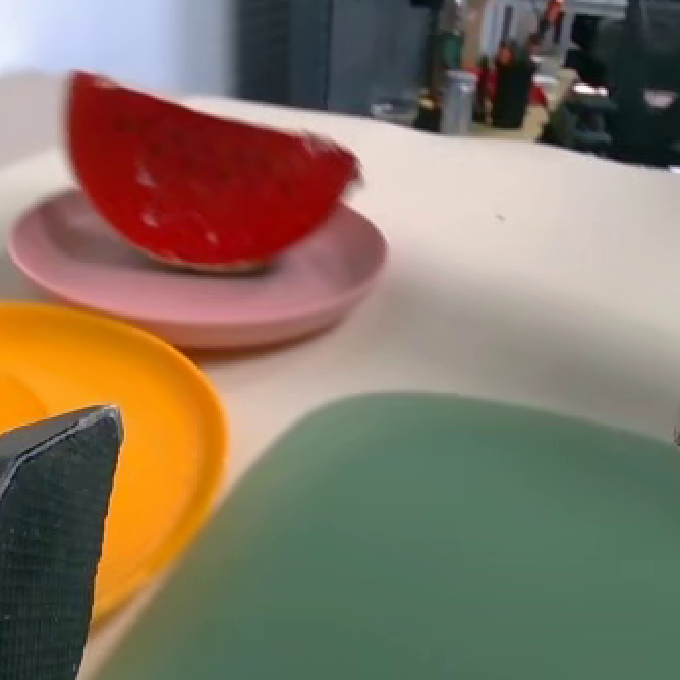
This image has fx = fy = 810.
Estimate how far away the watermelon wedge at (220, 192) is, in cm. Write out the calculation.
Actual size ≈ 13.1 cm
Edges: (68, 151), (323, 221)
Size in the image = √((323 − 68)² + (221 − 151)²) = 264 px
Depth = focal length × actual size / size in the image = 810 × 13.1 / 264 = 40.2 cm
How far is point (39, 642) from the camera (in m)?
0.075
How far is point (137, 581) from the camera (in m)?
0.225
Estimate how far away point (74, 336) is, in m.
0.340
